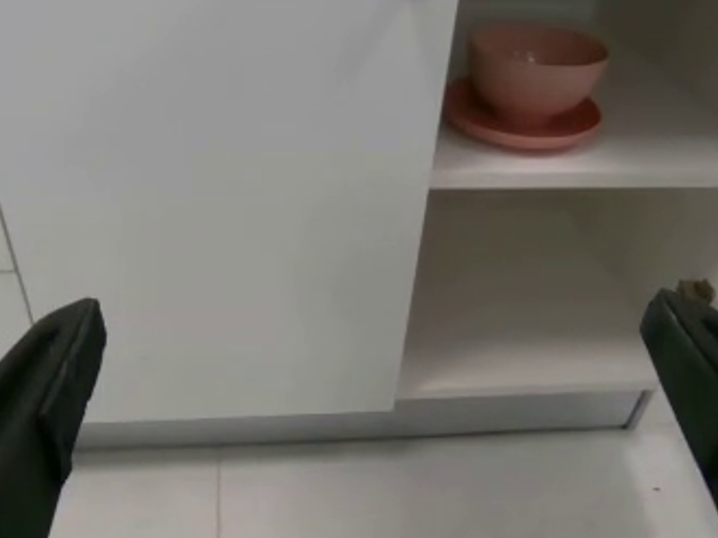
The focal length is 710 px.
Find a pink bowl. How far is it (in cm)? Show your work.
Pixel: (551, 68)
Endpoints: (473, 75), (601, 75)
Apparent span = 601 − 473 = 128 px
Real span ≈ 12.5 cm
Depth = focal length × real span ÷ apparent span = 710 × 12.5 ÷ 128 = 69.3 cm
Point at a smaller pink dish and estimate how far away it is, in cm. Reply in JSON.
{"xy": [575, 125], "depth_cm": 71.1}
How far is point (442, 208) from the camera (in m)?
1.089
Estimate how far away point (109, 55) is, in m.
0.548
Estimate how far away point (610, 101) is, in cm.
79.6
